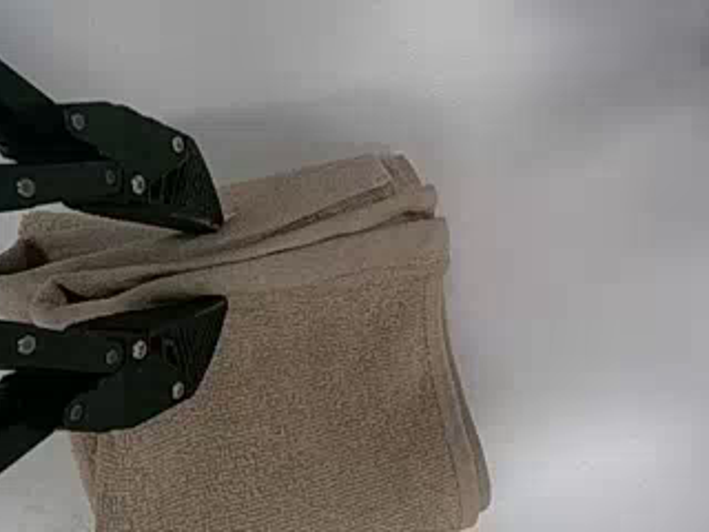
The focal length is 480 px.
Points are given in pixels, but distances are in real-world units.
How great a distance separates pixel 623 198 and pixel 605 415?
0.456ft

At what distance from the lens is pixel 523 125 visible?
0.268 meters

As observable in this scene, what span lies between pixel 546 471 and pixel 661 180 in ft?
0.645

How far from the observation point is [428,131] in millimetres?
258

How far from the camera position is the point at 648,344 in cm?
29.8

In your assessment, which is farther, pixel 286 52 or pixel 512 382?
pixel 512 382

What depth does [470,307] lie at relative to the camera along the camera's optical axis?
273 millimetres

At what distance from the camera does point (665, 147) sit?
0.939 feet

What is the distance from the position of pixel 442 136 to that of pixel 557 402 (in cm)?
17.7

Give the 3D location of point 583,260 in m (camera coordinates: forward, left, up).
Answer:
(0.283, -0.140, 0.003)

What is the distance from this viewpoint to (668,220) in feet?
0.957

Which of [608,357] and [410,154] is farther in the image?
[608,357]

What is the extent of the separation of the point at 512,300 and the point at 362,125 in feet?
0.433

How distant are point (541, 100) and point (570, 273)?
103 millimetres

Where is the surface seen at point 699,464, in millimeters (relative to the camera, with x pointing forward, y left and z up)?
(316, -240, -138)

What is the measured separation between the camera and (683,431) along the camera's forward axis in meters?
0.311

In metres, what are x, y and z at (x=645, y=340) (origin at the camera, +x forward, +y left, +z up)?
(0.298, -0.189, -0.048)

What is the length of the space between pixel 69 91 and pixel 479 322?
23.6cm

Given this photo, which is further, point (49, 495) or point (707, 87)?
point (707, 87)

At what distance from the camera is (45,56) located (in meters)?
0.224

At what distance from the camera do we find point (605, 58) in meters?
0.273
